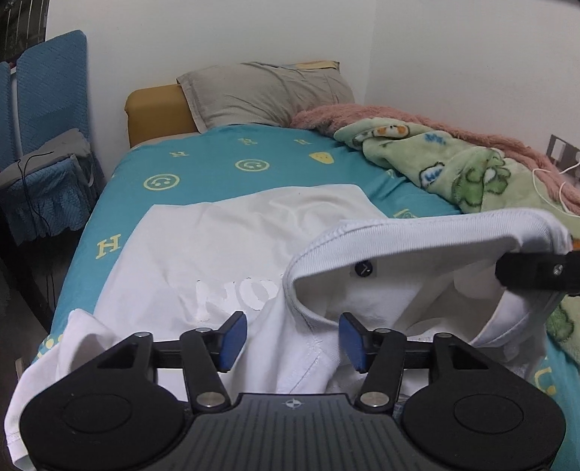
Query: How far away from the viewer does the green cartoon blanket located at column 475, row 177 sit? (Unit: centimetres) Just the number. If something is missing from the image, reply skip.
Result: 48.6
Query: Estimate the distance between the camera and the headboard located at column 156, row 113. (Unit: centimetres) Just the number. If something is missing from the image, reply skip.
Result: 85.2
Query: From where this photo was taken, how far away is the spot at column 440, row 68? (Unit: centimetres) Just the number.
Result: 82.5
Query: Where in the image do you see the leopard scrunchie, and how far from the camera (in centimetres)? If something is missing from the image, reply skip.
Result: skip
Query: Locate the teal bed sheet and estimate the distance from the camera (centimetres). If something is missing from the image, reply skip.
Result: column 201, row 166, 58.9 cm
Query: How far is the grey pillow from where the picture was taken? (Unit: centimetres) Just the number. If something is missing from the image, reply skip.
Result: 90.0
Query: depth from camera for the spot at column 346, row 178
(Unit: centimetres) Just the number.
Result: 60.1
